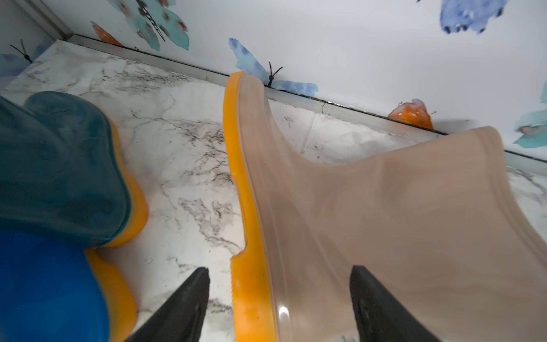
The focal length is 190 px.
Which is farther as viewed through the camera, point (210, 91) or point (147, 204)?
point (210, 91)

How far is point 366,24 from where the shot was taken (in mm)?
192

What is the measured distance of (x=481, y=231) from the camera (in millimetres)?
181

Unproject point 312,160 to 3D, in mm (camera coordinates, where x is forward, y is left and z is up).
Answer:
(236, -48, 12)

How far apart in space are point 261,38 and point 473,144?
0.877 ft

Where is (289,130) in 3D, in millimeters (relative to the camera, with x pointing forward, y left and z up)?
(256, -21, 49)

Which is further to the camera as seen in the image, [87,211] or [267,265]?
[87,211]

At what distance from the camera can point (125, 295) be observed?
18.2 centimetres

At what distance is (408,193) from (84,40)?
0.591 m

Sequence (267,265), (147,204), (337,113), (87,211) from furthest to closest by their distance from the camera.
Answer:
(337,113), (147,204), (87,211), (267,265)

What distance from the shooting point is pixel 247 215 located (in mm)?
140

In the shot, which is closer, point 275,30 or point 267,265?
point 267,265

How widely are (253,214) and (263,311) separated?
0.058 metres

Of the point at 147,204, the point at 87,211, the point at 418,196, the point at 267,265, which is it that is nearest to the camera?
the point at 267,265

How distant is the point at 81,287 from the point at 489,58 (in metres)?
0.393

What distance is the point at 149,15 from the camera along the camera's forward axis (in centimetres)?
28.7

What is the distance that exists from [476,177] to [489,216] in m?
0.036

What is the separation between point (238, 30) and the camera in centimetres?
24.9

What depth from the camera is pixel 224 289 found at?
18.7 centimetres

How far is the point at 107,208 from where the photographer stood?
17.8 centimetres

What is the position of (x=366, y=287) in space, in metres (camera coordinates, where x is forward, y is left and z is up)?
(0.079, -0.038, -0.045)

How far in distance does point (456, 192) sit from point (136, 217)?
0.333 meters

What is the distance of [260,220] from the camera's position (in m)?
0.139
